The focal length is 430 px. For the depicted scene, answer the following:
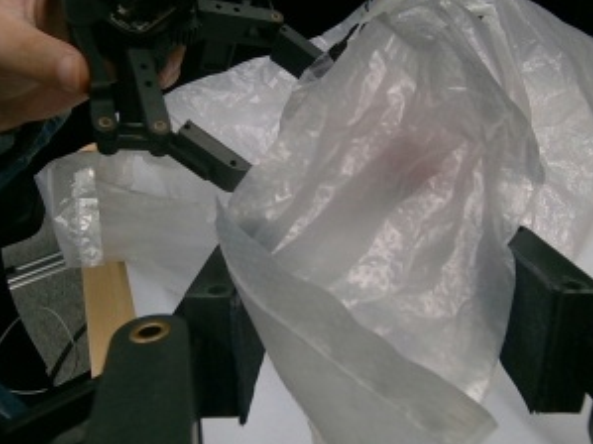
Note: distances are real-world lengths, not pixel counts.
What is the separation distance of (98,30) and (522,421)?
289mm

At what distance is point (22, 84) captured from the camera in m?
0.237

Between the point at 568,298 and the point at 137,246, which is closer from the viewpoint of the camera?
the point at 568,298

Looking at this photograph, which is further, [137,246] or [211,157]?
[137,246]

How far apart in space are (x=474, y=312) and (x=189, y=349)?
0.165ft

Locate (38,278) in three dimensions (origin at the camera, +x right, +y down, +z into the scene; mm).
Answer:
(-736, 163, 1301)

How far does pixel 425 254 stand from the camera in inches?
3.27

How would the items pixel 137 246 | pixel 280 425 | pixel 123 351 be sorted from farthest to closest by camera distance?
pixel 137 246 > pixel 280 425 > pixel 123 351

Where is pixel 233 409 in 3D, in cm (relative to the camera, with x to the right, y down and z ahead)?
(-1.1, 3.4, 7.8)

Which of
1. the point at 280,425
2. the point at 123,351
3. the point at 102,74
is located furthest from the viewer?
the point at 280,425

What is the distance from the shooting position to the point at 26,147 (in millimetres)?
301

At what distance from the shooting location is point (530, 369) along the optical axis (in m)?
0.075

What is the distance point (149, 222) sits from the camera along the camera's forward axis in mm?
330

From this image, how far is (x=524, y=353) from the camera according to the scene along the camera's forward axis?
0.077 meters

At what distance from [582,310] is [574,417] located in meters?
0.196

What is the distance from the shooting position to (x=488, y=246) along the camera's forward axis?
0.081m

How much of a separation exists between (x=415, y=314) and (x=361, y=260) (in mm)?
15

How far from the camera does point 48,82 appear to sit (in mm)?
218

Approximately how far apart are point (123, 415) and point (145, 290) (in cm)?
27.9

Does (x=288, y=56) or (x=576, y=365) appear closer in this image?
(x=576, y=365)

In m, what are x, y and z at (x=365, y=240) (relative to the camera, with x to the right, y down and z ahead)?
(0.014, 0.004, 0.086)

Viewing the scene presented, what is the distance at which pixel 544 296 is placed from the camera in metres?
0.071
